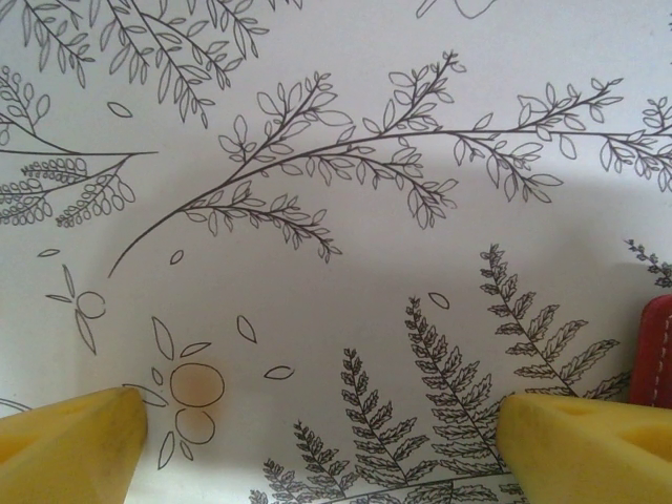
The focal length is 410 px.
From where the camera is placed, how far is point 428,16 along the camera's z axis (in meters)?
0.082

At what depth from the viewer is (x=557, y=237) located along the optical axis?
0.085 metres

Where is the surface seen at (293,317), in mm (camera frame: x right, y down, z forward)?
(-10, 14, 90)

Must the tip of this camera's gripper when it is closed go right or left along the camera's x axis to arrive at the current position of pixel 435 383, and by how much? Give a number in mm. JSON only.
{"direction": "right", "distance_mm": 19}

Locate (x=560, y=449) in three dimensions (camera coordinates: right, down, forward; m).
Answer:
(0.040, 0.035, 0.073)

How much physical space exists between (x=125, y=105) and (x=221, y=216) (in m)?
0.032

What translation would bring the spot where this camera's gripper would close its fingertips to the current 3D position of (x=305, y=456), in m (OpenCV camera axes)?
(-0.010, 0.013, 0.000)

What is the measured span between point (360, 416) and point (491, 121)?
0.228 ft

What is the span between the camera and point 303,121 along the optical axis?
8.5cm

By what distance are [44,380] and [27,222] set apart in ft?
0.123

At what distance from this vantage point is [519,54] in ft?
0.267

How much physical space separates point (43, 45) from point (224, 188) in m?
0.049

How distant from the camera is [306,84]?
0.278ft

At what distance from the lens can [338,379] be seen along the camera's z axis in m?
0.091

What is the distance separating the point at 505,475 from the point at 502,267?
4.7cm

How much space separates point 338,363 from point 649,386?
0.062 meters

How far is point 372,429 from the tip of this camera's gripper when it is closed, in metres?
0.008

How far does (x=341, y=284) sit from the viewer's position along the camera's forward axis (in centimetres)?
8.9

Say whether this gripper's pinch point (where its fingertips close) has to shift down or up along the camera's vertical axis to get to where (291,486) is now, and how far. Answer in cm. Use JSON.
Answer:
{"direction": "down", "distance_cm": 2.0}

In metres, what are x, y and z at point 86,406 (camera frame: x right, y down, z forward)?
(-0.050, 0.030, 0.079)

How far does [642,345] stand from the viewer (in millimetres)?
80

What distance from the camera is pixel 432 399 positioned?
9.1 centimetres
